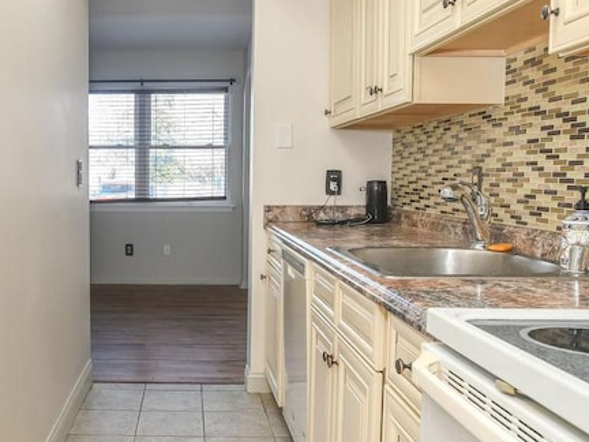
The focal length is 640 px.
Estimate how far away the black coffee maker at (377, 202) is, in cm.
312.9
